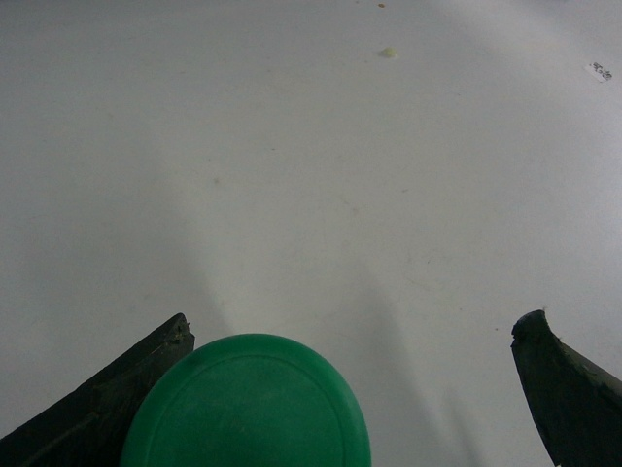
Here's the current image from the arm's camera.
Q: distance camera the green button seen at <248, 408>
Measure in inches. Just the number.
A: 2.8
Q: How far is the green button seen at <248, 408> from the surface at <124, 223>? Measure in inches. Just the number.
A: 4.5
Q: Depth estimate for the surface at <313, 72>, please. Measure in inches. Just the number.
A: 9.0
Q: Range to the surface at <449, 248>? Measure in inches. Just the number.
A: 6.8
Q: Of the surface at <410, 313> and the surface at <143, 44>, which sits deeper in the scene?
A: surface at <143, 44>
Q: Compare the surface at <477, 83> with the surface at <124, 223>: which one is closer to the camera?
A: surface at <124, 223>
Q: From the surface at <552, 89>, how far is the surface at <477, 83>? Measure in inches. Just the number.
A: 2.1
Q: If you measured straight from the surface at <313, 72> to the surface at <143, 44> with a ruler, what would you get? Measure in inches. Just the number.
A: 3.9
